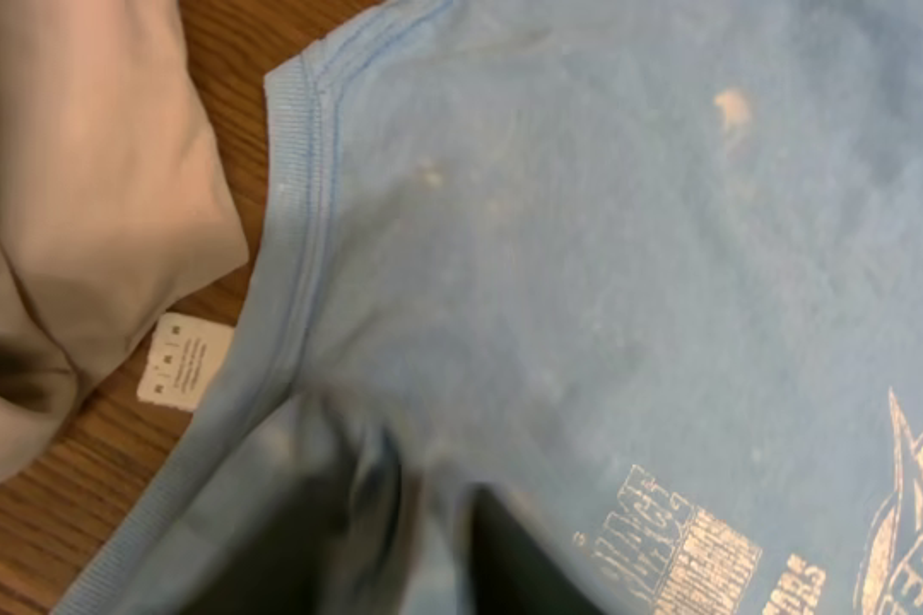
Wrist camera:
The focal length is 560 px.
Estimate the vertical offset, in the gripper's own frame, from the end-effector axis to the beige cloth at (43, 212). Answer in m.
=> up: 0.036 m
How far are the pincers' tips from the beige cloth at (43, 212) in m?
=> 0.104 m
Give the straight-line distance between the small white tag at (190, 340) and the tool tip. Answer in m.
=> 0.095 m
